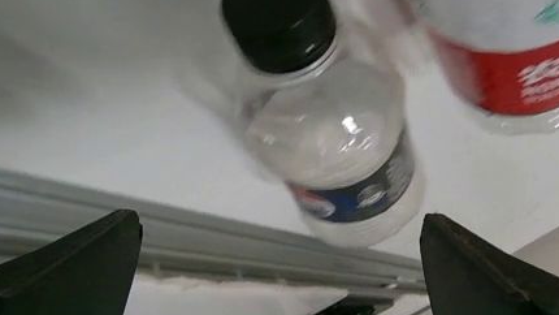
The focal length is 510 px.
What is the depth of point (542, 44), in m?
0.136
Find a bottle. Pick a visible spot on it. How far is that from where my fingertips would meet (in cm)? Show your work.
Where the fingertips would meet: at (277, 222), depth ≈ 14.9 cm
Bottle: at (321, 104), depth ≈ 15.7 cm
Forward = object depth - fingertip depth = 15.7 - 14.9 = 0.8 cm
Right of the fingertips ≈ 1.3 cm
Down from the fingertips ≈ -3.5 cm
Distance = sqrt(forward^2 + right^2 + down^2) = sqrt(0.8^2 + 1.3^2 + (-3.5)^2) = 3.8 cm
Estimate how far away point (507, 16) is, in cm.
12.3
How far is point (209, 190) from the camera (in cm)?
26.3
